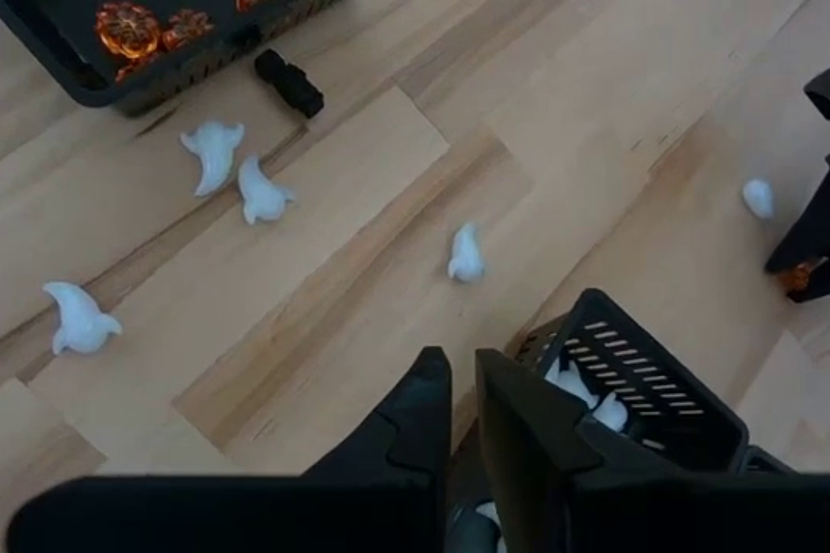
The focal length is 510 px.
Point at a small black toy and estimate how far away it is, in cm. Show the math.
Position in the image: (284, 75)
Endpoints: (262, 54), (318, 111)
Span in the image = sqrt((318 - 262)**2 + (111 - 54)**2) = 80 px
Real span ~ 3.4 cm
Distance = focal length * real span / span in the image = 510 * 3.4 / 80 = 21.7 cm
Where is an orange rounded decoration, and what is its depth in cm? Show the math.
Position in the image: (127, 25)
Endpoints: (96, 30), (158, 30)
Span in the image = 158 - 96 = 62 px
Real span ~ 2.4 cm
Distance = focal length * real span / span in the image = 510 * 2.4 / 62 = 19.7 cm
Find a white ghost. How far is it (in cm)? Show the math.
Position in the image: (85, 323)
Endpoints: (79, 287), (89, 351)
Span in the image = sqrt((89 - 79)**2 + (351 - 287)**2) = 65 px
Real span ~ 2.5 cm
Distance = focal length * real span / span in the image = 510 * 2.5 / 65 = 19.6 cm
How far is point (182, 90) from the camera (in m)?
0.22
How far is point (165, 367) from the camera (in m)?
0.20
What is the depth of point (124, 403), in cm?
19.9
